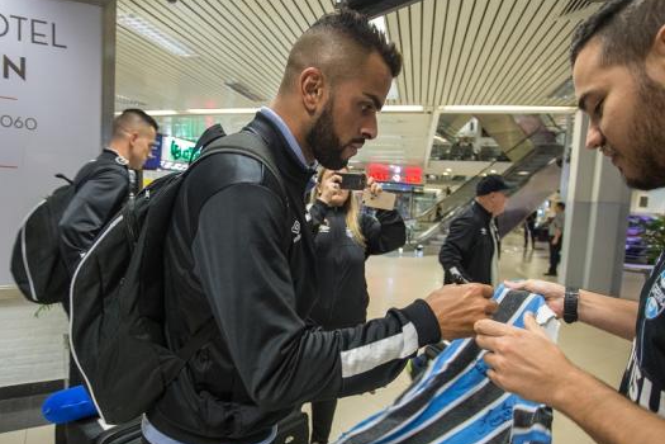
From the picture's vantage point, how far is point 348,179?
8.66 ft

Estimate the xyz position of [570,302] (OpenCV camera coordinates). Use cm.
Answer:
(70, 24, 130)

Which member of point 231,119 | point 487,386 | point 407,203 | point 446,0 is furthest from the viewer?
point 407,203

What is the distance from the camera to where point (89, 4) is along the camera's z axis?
131 inches

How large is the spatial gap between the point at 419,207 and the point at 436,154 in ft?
14.7

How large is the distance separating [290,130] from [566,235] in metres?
8.72

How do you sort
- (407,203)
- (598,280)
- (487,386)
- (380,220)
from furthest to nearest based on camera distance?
(407,203) > (598,280) > (380,220) > (487,386)

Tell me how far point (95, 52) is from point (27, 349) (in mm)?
2457

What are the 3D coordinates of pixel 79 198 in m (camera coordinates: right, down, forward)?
(-1.26, -0.12, 2.02)

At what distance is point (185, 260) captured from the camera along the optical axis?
89 centimetres

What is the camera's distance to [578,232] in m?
8.31

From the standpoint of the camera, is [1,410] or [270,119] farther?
[1,410]

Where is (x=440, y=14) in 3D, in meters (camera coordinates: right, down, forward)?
(1.22, -2.39, 5.18)

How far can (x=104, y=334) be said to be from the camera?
0.95 m

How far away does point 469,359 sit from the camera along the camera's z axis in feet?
4.50

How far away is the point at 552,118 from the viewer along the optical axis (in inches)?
499

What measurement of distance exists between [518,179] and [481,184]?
12.9 m

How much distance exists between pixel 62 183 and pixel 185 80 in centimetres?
502

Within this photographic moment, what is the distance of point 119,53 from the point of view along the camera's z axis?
6358mm

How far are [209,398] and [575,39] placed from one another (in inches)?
46.4

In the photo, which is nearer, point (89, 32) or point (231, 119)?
point (89, 32)

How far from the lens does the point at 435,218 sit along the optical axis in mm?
19645

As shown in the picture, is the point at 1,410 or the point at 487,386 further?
the point at 1,410
